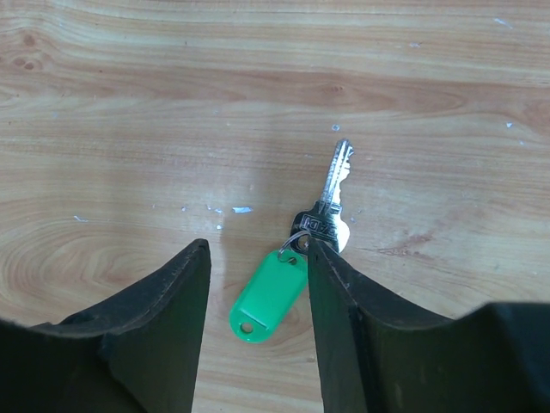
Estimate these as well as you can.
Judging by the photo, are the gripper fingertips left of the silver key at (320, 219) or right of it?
left
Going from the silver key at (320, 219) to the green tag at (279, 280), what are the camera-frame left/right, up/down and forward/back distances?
1.7cm to the left, 2.7cm down and 0.3cm forward
